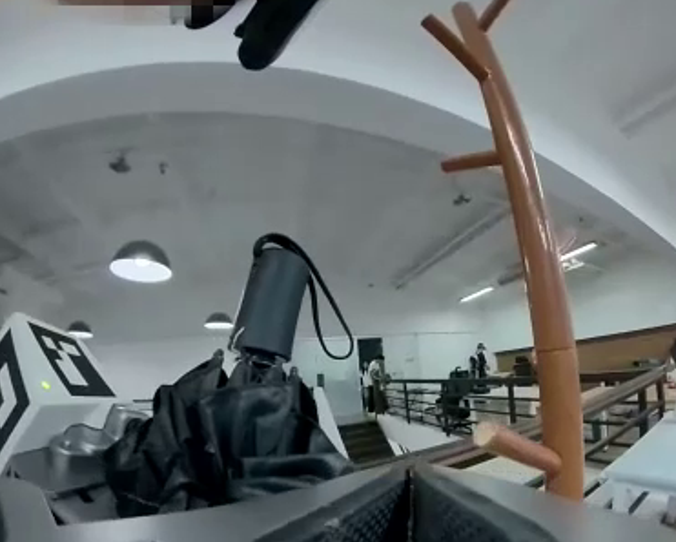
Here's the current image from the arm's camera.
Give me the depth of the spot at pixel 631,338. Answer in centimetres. 311.8 cm
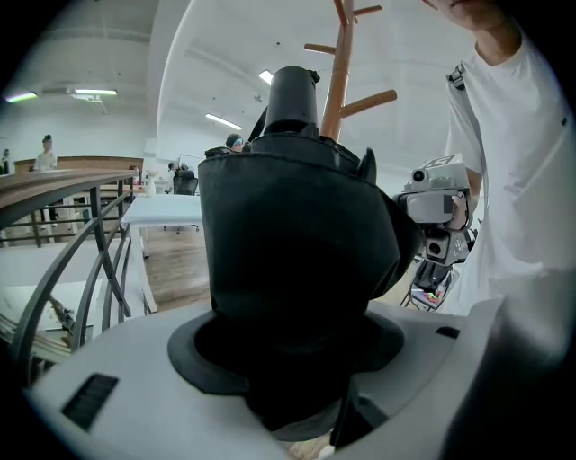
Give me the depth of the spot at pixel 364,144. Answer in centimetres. 385.8 cm
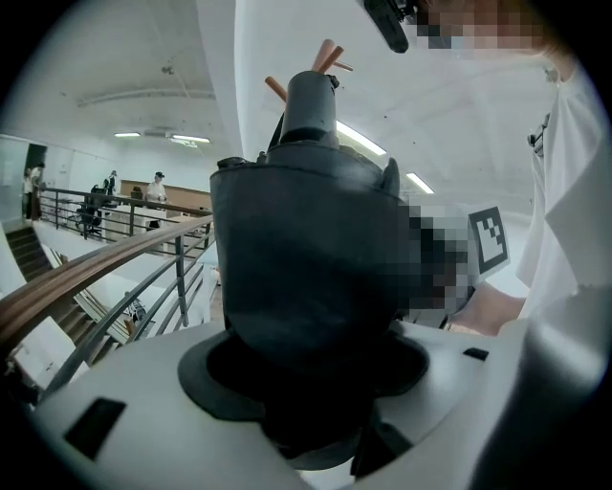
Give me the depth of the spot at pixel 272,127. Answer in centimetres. 313.8 cm
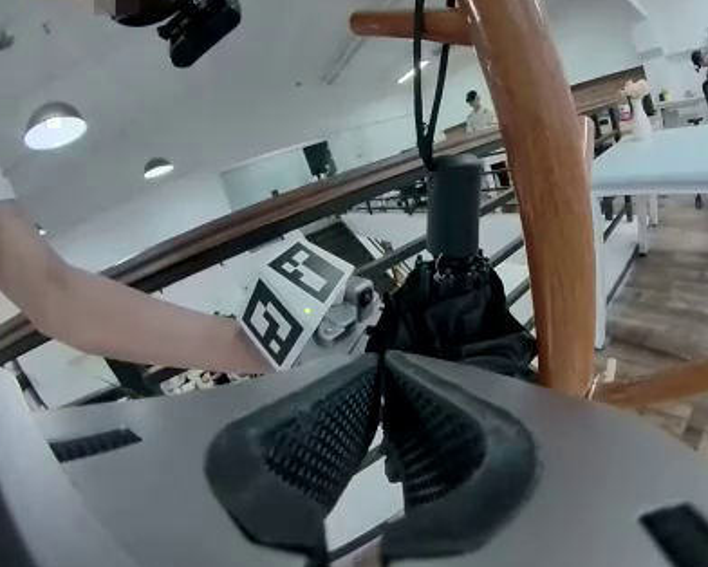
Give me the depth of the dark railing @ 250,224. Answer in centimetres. 55.0 cm
